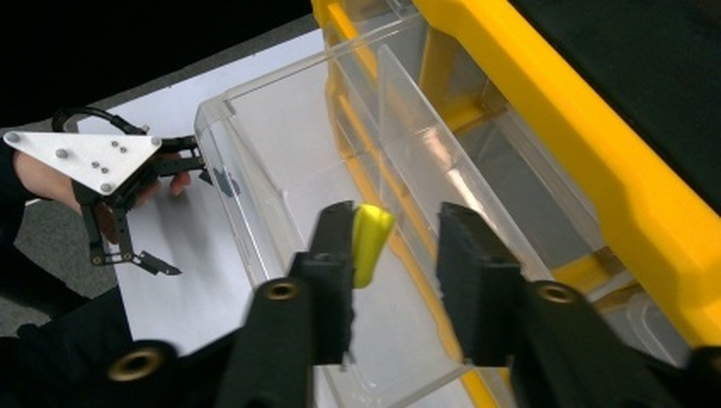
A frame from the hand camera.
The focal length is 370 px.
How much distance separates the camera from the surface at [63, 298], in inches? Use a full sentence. In camera coordinates, the surface at [63, 298] has a depth of 23.3in.
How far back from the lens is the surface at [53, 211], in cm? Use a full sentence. In this image, the depth of the surface at [53, 211] is roughly 117.0cm.
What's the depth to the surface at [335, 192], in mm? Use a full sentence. Seen from the camera, the surface at [335, 192] lies at a depth of 445mm.
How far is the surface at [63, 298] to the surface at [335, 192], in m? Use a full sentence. In the real scene, the surface at [63, 298] and the surface at [335, 192] are separated by 0.500m, point to point.
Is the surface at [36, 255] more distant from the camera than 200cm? No.
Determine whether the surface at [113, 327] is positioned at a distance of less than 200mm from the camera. No.
